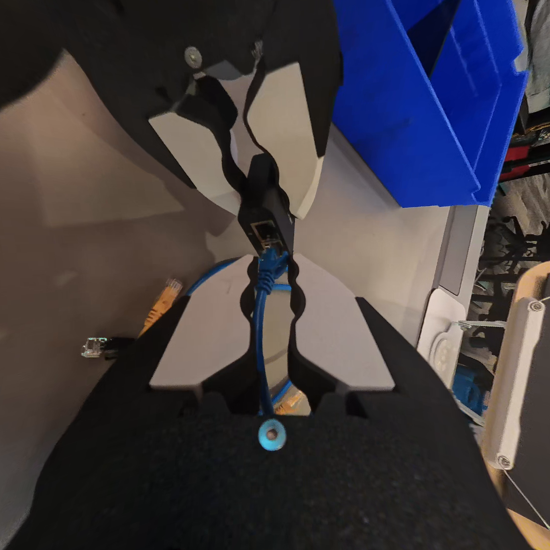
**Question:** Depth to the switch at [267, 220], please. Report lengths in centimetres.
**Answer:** 12.5 centimetres

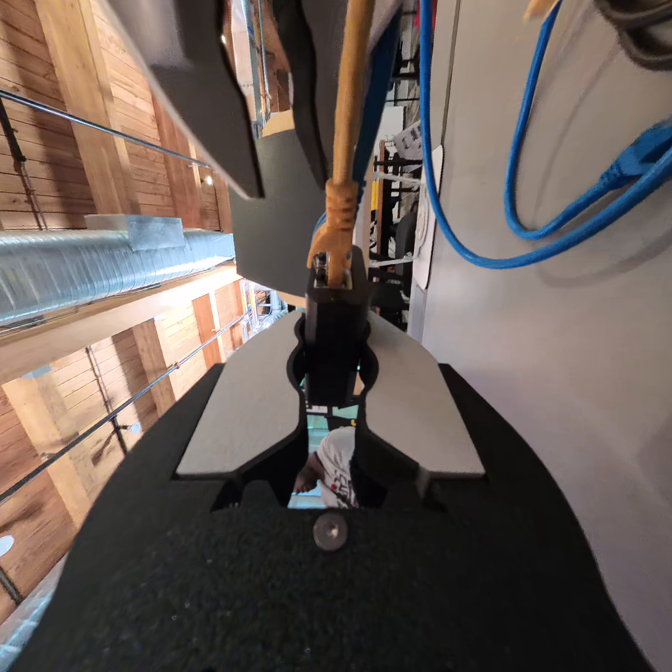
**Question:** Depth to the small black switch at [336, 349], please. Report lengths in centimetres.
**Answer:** 10.0 centimetres

